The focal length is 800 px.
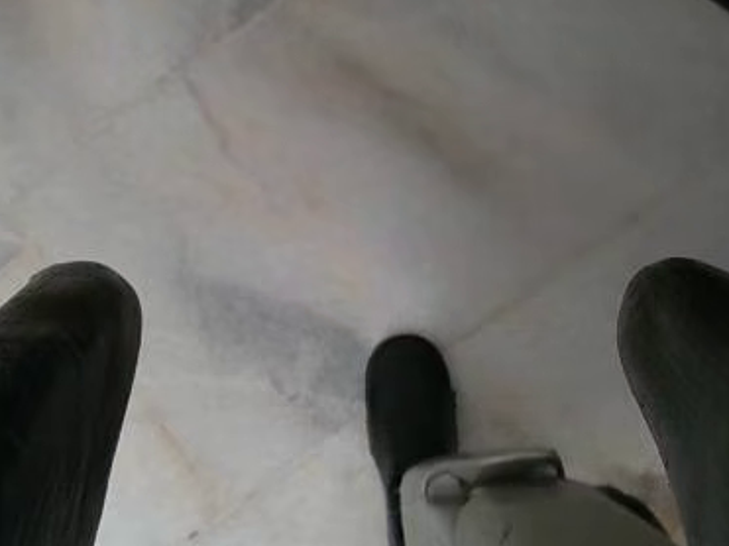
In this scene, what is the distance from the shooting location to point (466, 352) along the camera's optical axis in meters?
0.67

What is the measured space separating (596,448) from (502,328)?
0.416 feet

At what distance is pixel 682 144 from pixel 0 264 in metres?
0.59

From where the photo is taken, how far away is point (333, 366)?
0.67 meters

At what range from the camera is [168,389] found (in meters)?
0.66

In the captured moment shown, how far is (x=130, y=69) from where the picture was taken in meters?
0.67

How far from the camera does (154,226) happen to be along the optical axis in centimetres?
66.3

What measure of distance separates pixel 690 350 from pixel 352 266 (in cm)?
58.1

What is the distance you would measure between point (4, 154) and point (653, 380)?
0.67 m

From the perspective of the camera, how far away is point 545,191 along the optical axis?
26.62 inches

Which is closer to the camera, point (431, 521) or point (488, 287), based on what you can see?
point (431, 521)

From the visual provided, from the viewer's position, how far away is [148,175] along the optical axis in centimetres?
66.4

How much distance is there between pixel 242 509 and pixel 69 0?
458 mm

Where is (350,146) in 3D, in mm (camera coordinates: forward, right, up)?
(671, -13, 108)

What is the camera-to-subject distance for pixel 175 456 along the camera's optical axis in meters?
0.66

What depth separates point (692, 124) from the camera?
0.68 meters

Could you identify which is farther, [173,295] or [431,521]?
[173,295]

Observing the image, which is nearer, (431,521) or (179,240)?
(431,521)

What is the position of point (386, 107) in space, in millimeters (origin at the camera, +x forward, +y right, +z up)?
(673, 17, 142)

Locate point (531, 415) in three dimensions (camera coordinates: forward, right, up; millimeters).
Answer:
(671, 138, -118)

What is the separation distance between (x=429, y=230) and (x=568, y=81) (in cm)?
17.5
